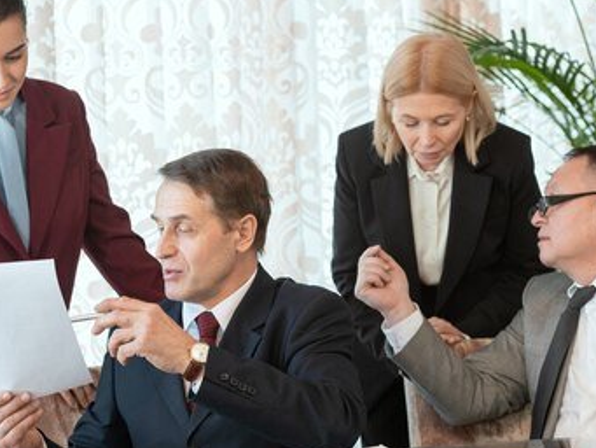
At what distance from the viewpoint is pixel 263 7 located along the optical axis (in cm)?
498

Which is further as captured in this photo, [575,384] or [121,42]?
[121,42]

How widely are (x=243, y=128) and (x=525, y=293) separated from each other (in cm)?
177

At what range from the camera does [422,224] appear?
3851 millimetres

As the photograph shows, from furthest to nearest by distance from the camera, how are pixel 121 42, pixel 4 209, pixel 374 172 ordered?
pixel 121 42, pixel 374 172, pixel 4 209

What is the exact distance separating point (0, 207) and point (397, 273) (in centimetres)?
83

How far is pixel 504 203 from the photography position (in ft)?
12.5

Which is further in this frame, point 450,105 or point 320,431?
point 450,105

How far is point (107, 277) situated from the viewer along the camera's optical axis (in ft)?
11.5

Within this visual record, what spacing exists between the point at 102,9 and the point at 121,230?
134 cm

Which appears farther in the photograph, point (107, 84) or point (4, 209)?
point (107, 84)

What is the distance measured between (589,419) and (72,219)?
1163 millimetres

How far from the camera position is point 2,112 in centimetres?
320

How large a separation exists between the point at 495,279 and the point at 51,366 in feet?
5.01

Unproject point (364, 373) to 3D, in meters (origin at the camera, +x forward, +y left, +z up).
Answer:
(3.72, -0.16, -0.36)

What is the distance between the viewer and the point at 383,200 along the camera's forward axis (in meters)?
3.80

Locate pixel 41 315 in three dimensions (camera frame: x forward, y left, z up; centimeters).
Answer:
(254, 42, -15)

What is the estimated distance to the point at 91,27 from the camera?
4.60 metres

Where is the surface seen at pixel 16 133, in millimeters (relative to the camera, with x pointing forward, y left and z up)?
(3249, 589, 189)

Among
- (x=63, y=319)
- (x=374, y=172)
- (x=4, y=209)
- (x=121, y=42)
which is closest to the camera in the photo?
(x=63, y=319)

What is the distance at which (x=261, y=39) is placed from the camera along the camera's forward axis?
195 inches

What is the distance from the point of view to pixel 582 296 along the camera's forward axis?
3.23 m

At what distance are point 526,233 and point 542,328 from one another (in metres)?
0.61
